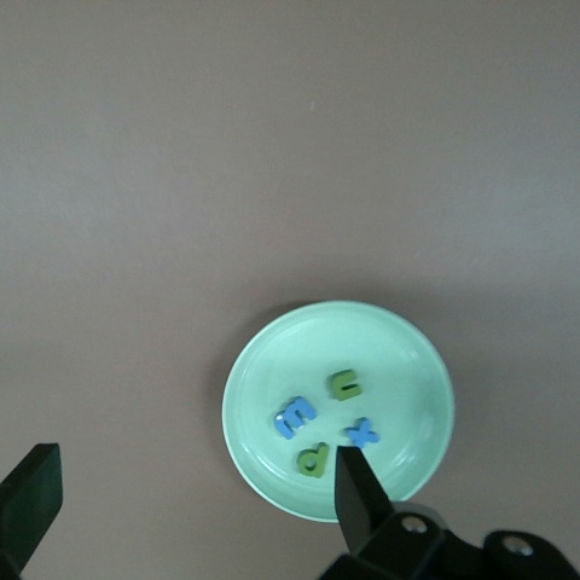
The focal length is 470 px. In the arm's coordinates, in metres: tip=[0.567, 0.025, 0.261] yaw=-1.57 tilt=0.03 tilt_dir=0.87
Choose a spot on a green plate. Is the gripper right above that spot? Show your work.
Green plate: at (405, 363)
Going straight down, the gripper lands at: (224, 343)
Offset right in the picture ≈ 0.164 m
Offset up in the picture ≈ -0.020 m
Picture right, in the arm's axes = (cos(yaw), sin(yaw)) = (cos(-1.57), sin(-1.57)) = (0.001, -1.000)
Picture up, in the arm's axes = (-sin(yaw), cos(yaw)) = (1.000, 0.001)
Move = offset right × picture right + offset up × picture up = 0.164 × (0.001, -1.000) + (-0.020) × (1.000, 0.001) = (-0.020, -0.164) m
Target = tip + move = (0.567, 0.025) + (-0.020, -0.164) = (0.547, -0.139) m
Distance to move = √((-0.020)² + (-0.164)²) = 0.165 m
Lined up (within 0.02 m)? 0.165 ≥ 0.02, so no
